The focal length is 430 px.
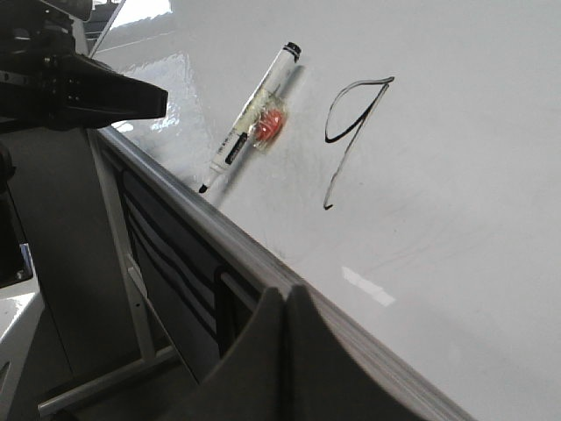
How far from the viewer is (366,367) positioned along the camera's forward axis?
0.202 meters

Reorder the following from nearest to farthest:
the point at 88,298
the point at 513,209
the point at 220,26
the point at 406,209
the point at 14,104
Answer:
the point at 513,209 < the point at 406,209 < the point at 14,104 < the point at 220,26 < the point at 88,298

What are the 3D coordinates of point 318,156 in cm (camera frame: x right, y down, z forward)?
(2.8, -3.0, 29.7)

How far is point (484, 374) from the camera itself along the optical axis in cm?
17.9

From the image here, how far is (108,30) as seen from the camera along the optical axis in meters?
0.738

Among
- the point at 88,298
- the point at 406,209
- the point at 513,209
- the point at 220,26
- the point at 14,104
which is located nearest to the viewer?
the point at 513,209

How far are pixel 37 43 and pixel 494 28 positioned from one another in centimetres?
30.1

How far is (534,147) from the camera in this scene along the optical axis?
7.87 inches

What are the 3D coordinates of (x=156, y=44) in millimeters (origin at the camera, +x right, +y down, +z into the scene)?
(-157, -202, 563)

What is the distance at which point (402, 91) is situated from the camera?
0.266m

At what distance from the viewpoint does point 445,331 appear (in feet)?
0.641

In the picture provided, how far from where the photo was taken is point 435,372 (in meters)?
0.191

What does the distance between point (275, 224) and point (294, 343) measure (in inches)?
8.53

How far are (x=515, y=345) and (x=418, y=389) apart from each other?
1.77 inches

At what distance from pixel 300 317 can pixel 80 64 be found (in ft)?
0.901

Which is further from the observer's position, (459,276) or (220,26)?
(220,26)

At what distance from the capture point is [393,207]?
9.40 inches

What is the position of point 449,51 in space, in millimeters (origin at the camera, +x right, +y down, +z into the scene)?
(100, -87, 255)

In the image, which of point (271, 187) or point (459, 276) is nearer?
point (459, 276)

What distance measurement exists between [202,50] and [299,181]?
250 mm

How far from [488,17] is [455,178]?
3.91 inches

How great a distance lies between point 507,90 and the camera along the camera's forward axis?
0.220 meters

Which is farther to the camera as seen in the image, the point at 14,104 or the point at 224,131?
the point at 224,131
